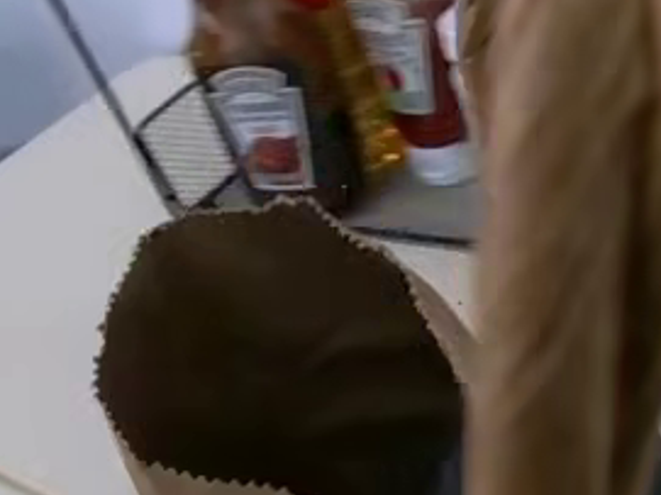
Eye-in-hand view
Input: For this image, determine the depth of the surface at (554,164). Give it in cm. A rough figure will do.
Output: 7 centimetres.
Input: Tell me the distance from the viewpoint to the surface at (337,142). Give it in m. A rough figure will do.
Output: 0.53 metres.
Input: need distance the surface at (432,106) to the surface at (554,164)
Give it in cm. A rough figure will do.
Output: 44 centimetres.
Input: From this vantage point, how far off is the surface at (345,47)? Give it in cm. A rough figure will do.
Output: 52 centimetres.
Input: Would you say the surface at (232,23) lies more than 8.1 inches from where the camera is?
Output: Yep.
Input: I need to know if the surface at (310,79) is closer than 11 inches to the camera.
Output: Nope.
